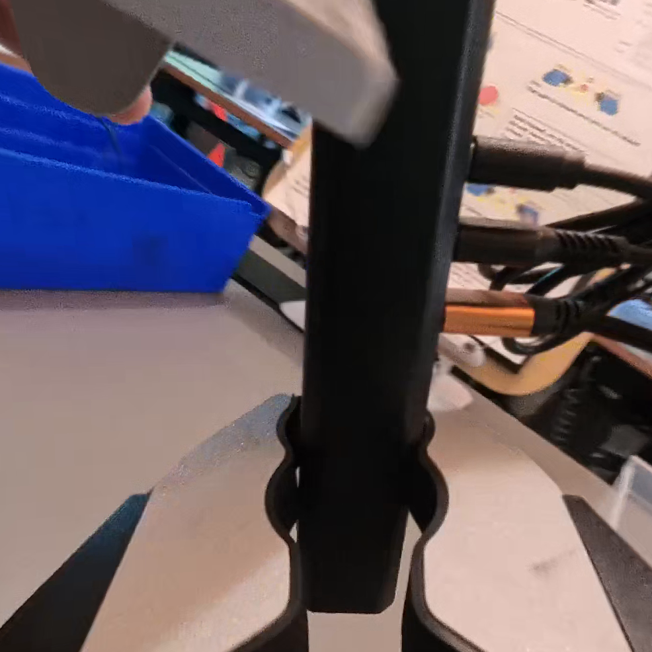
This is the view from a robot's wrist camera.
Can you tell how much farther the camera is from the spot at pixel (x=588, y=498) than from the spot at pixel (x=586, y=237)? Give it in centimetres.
Looks like 44.9 cm.
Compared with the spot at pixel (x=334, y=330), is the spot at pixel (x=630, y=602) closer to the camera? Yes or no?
Yes.
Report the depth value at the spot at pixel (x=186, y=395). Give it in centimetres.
Around 40.0 cm.
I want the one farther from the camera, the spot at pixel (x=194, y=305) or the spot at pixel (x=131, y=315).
I think the spot at pixel (x=194, y=305).
